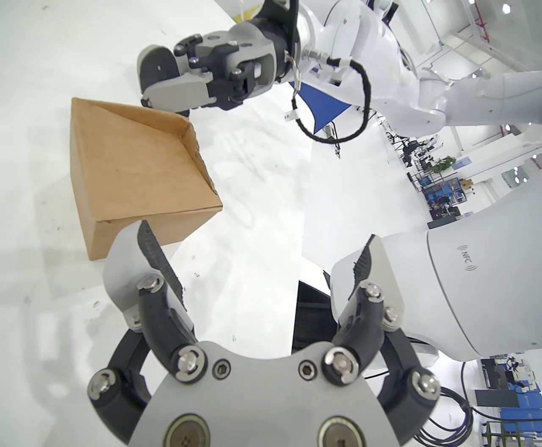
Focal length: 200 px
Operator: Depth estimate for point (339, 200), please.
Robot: 247.4cm.
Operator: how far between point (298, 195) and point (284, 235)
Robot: 11.0cm.
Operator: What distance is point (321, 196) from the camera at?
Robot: 221.2cm.
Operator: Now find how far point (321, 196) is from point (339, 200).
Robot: 39.8cm.
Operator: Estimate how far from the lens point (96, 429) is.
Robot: 11.7cm.
